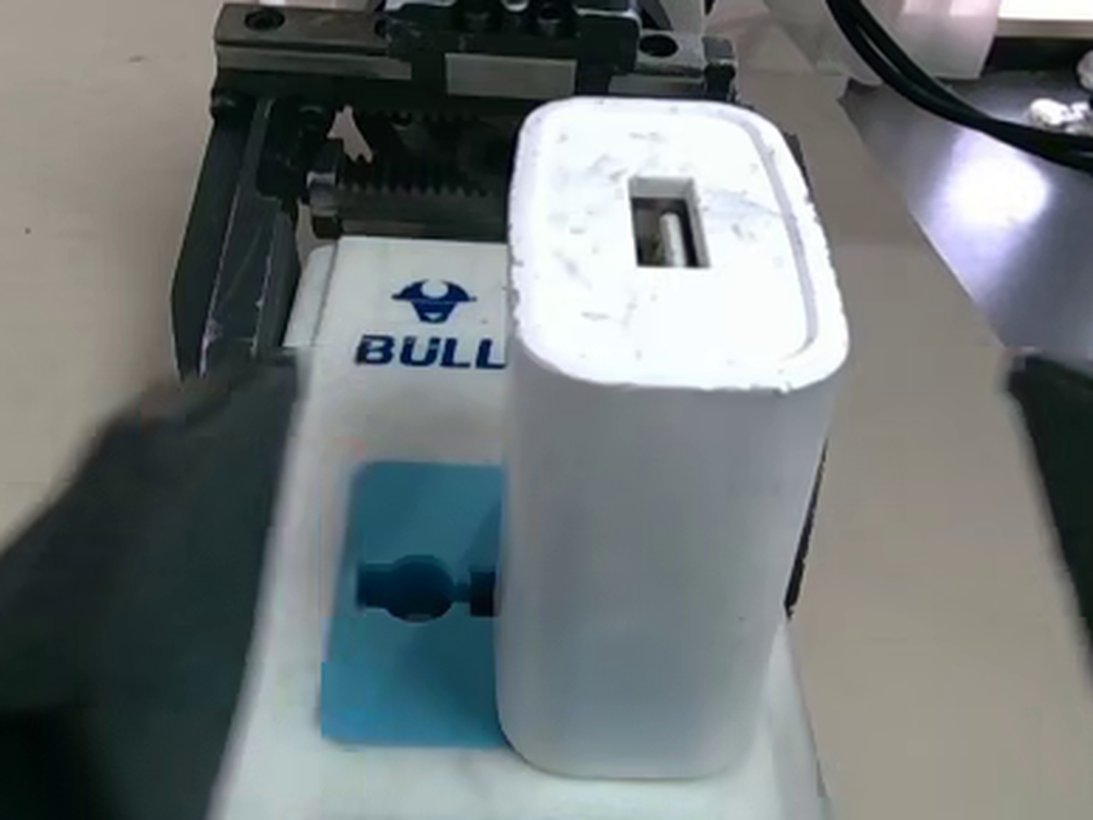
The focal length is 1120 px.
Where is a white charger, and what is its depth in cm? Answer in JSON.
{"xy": [660, 443], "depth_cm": 8.1}
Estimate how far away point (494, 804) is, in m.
0.101
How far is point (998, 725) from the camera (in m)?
0.151
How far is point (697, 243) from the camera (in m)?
0.094
